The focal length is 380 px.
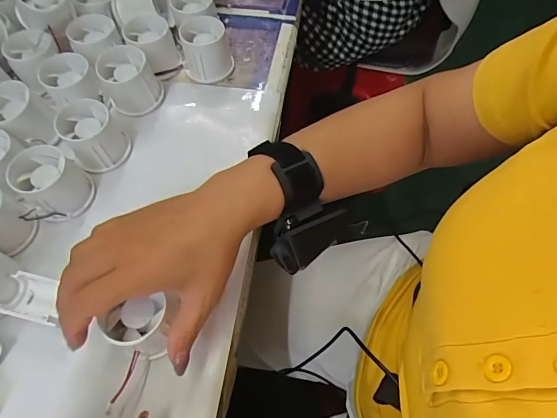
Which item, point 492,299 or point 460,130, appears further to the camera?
point 460,130

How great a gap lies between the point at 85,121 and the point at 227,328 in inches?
9.63

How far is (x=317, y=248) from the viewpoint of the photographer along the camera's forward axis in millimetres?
301

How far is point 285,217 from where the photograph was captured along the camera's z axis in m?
0.30

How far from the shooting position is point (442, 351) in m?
0.21

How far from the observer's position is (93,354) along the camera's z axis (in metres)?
0.32

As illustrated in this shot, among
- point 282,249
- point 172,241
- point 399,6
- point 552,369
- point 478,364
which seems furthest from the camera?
point 399,6

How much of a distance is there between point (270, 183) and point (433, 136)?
15.3 cm

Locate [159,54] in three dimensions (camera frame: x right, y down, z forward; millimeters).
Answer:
(-133, -172, 433)

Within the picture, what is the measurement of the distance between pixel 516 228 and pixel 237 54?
1.263ft

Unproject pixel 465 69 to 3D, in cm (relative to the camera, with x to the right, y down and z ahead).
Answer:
(15.7, -11.7, 32.0)

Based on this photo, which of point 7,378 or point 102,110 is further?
point 102,110

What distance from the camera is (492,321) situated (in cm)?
19.2

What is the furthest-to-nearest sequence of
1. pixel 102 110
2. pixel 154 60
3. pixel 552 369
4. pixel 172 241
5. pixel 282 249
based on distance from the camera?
pixel 154 60
pixel 102 110
pixel 282 249
pixel 172 241
pixel 552 369

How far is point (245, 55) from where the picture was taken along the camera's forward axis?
476 millimetres

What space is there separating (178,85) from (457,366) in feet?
1.30

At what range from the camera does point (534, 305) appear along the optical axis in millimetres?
178

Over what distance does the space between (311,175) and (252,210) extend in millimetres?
56

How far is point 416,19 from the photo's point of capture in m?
0.78

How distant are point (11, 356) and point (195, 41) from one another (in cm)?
35.8

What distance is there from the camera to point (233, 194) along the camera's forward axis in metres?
0.27

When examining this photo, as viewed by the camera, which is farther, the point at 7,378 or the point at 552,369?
the point at 7,378

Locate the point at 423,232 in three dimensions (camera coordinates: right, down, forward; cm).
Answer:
(19.7, 3.2, 52.0)
